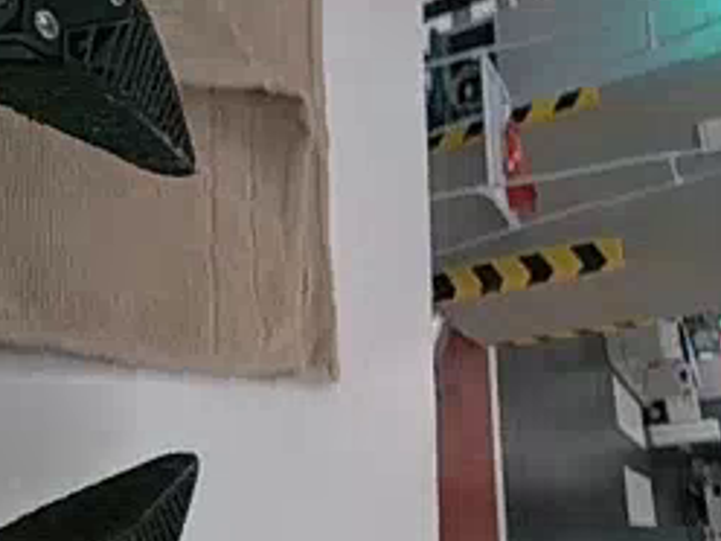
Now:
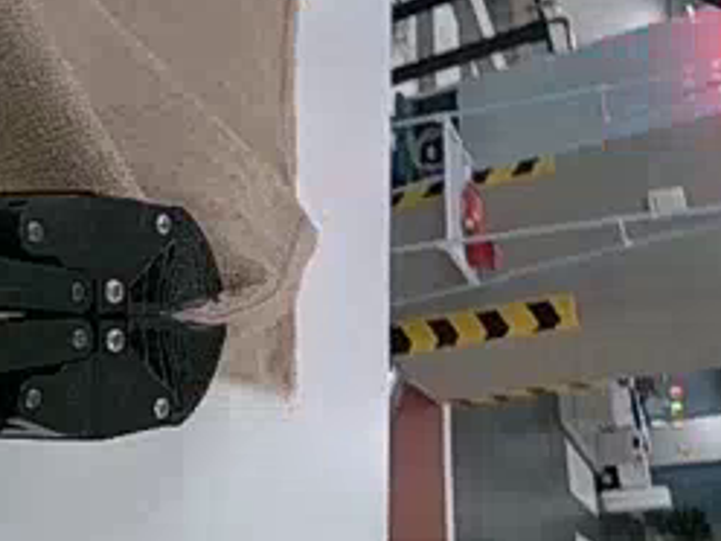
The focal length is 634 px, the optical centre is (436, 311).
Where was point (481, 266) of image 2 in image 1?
[522, 209]
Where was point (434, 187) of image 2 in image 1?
[473, 128]
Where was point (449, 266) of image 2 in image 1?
[491, 211]
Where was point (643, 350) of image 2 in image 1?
[696, 289]
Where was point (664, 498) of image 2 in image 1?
[713, 431]
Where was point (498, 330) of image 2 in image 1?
[542, 273]
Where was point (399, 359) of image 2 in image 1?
[444, 305]
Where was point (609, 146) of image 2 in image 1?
[657, 75]
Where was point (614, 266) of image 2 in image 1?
[665, 205]
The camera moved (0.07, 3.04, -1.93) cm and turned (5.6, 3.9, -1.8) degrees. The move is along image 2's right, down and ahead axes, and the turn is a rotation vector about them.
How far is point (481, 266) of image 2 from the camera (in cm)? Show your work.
Same point in image 1: (522, 209)
Lens distortion: small
Without the rotation = (522, 209) rotated by (-5.6, -3.9, 1.8) degrees = (480, 274)
Parallax in y = 274 - 266 = 8 px, too small to triangulate
Estimated depth ≈ 220.1 cm
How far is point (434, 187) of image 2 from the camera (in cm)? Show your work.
Same point in image 1: (473, 128)
Lens distortion: small
Without the rotation = (473, 128) rotated by (-5.6, -3.9, 1.8) degrees = (434, 194)
Parallax in y = 194 - 187 = 7 px, too small to triangulate
Estimated depth ≈ 260.4 cm
